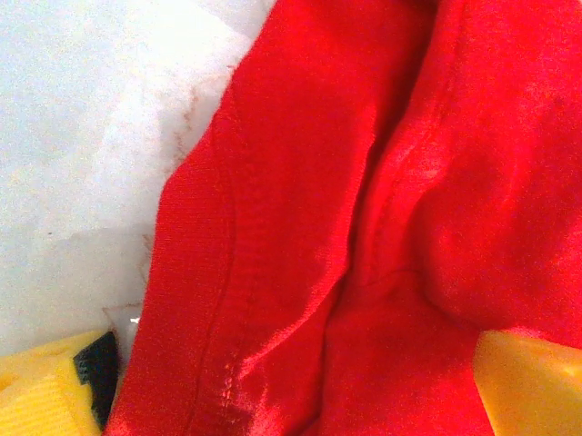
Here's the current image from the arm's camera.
Q: What's the distance from my viewpoint to the spot at (65, 414)?
Options: 3.2 cm | 4.9 cm | 2.2 cm | 7.3 cm
A: 7.3 cm
Q: What's the distance from my viewpoint to the spot at (227, 413)?
Options: 7.3 cm | 4.2 cm
A: 7.3 cm
Q: What's the distance from my viewpoint to the spot at (286, 252)?
Options: 7.4 cm | 10.8 cm
A: 7.4 cm
Q: What's the distance from my viewpoint to the spot at (541, 116)?
Options: 9.8 cm | 4.8 cm | 20.2 cm | 2.3 cm
A: 9.8 cm
Q: What's the distance from my viewpoint to the spot at (459, 419)?
Options: 10.7 cm | 5.6 cm
A: 10.7 cm
Q: What's the distance from my viewpoint to the spot at (538, 378)?
Options: 12.0 cm | 7.0 cm | 20.6 cm | 4.1 cm
A: 7.0 cm
